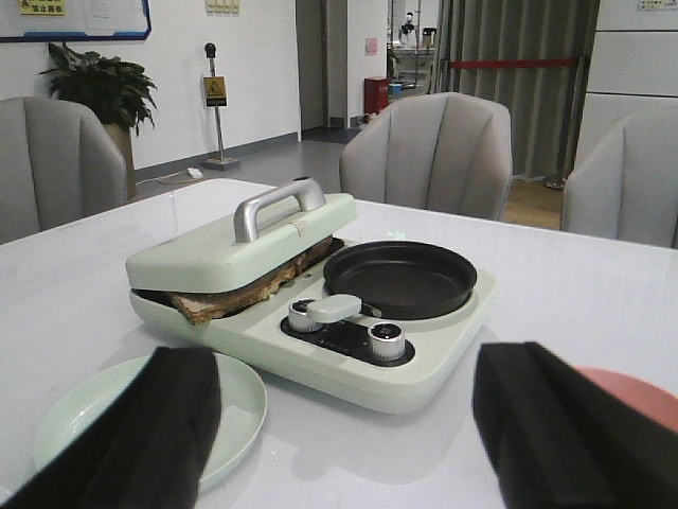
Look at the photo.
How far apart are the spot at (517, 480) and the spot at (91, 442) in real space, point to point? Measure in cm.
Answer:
Roughly 6.2 centimetres.
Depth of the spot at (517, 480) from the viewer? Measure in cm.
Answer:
Roughly 8.0 centimetres.
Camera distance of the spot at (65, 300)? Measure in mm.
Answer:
Roughly 679 millimetres.
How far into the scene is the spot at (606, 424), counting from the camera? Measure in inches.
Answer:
Roughly 2.8 inches.
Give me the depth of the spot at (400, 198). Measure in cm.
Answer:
Roughly 150.3 centimetres.
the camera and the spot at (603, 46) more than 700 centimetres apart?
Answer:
No.
